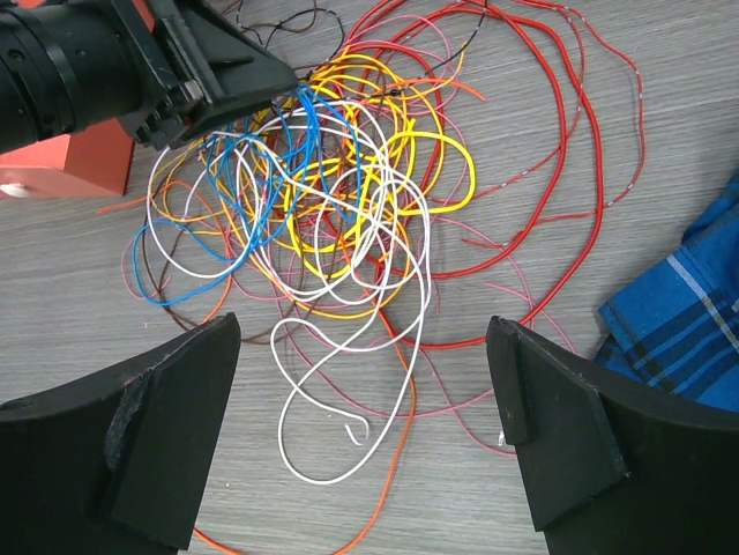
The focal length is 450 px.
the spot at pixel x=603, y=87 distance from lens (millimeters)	278
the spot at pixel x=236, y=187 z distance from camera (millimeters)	355
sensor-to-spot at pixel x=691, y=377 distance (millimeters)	219
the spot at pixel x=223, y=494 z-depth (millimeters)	317
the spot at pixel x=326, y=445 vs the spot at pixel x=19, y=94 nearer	spot at pixel x=19, y=94
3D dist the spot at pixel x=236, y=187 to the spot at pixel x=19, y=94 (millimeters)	162
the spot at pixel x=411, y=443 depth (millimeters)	281
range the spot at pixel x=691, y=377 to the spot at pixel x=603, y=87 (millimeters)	178
